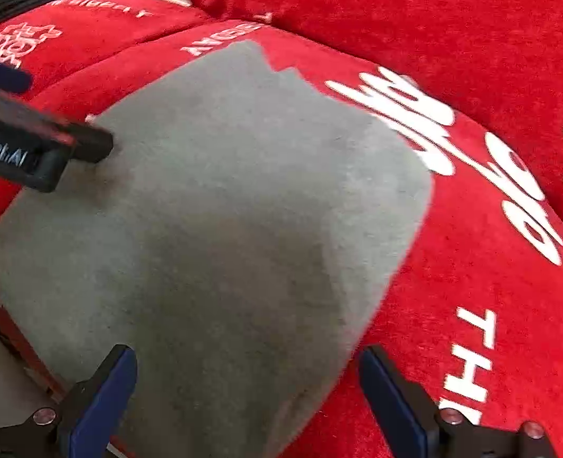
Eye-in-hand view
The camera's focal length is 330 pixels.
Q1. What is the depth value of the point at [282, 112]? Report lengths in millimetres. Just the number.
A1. 228

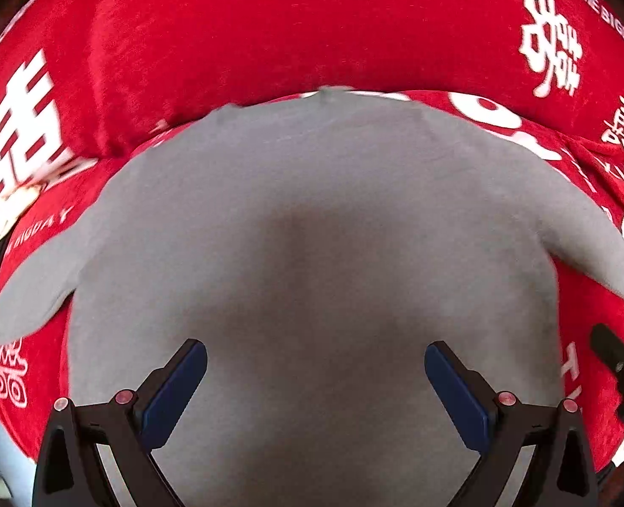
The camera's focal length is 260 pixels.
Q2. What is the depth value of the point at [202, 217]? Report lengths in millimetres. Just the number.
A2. 199

